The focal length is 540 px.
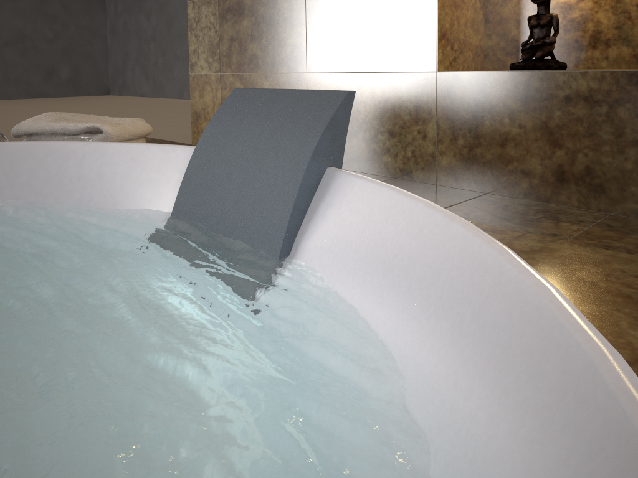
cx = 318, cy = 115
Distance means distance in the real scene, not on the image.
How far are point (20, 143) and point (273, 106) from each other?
66 centimetres

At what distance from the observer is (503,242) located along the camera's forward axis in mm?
751

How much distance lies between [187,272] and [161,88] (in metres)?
7.23

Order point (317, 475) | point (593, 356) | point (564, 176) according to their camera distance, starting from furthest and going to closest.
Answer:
point (564, 176)
point (317, 475)
point (593, 356)

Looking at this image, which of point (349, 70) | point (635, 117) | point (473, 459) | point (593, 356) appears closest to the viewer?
point (593, 356)

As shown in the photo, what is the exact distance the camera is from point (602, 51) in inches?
62.6

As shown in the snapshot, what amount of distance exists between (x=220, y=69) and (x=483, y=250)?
2.13m

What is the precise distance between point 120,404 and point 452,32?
4.86ft

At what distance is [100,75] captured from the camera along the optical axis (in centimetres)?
877

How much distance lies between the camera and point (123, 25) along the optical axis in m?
8.38

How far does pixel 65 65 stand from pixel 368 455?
353 inches

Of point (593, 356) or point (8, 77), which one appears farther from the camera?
point (8, 77)

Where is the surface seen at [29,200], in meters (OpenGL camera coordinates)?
(-0.63, -0.19, -1.18)

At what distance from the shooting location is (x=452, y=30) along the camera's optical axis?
5.62 feet

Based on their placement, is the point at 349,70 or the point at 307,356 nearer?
the point at 307,356

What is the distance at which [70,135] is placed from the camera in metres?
1.50

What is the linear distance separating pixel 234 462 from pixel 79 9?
911cm

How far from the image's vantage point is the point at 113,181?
116cm

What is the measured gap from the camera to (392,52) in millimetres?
1783

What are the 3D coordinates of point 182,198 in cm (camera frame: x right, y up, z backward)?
(-26, -16, -103)

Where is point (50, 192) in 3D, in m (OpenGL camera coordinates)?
(-0.59, -0.17, -1.18)

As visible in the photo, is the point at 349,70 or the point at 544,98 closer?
the point at 544,98

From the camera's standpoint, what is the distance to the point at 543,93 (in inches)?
56.5
